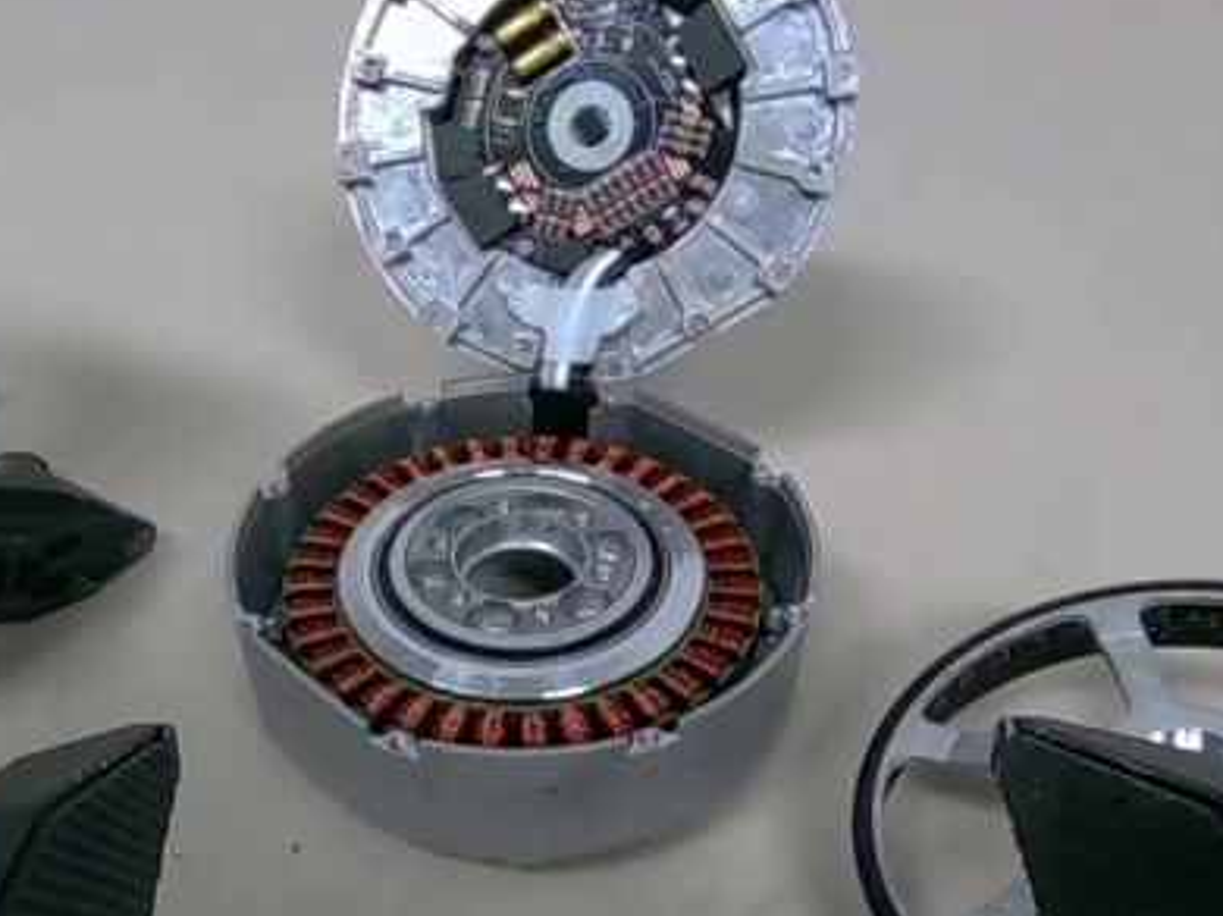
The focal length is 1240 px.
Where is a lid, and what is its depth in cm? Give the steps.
Location: (594, 149)
Opposite edges: (340, 130), (854, 130)
Apparent span = 854 − 340 = 514 px
Real span ≈ 9.1 cm
Distance from the camera = focal length × real span ÷ apparent span = 1240 × 9.1 ÷ 514 = 22.0 cm
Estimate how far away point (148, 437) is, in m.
0.270
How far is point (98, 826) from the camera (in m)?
0.084
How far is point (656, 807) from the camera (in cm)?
17.6
